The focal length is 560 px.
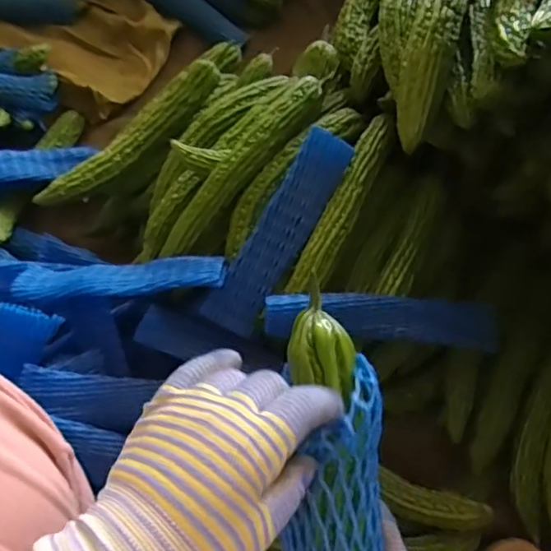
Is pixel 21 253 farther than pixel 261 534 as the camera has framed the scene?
Yes

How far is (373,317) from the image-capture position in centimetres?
56.6

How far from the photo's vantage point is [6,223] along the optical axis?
75.0 centimetres

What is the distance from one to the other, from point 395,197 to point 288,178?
13.3 centimetres

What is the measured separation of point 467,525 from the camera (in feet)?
1.843

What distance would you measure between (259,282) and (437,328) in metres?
0.192

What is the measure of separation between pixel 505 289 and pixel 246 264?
32.6 centimetres

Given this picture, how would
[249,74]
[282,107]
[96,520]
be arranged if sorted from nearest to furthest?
[96,520] → [282,107] → [249,74]

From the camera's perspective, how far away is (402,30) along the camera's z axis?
62.4 cm

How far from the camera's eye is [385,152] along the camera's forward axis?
635 millimetres

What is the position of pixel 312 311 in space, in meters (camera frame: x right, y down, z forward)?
(0.023, 0.023, 0.356)

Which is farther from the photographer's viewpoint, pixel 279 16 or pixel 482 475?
pixel 279 16

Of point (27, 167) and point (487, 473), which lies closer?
point (487, 473)

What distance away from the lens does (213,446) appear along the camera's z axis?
0.254 meters

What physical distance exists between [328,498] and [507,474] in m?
0.387

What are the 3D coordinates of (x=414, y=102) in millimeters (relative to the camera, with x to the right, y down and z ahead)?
(144, -179, 579)

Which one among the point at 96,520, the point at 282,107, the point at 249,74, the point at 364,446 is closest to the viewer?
the point at 96,520

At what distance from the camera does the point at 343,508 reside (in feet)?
1.028

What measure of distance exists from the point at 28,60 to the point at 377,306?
68.4 centimetres

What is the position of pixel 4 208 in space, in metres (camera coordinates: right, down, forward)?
(-0.370, -0.092, 0.764)

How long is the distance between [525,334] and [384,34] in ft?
1.263

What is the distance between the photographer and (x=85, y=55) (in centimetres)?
97.9

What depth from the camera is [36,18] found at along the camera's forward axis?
99.8 centimetres
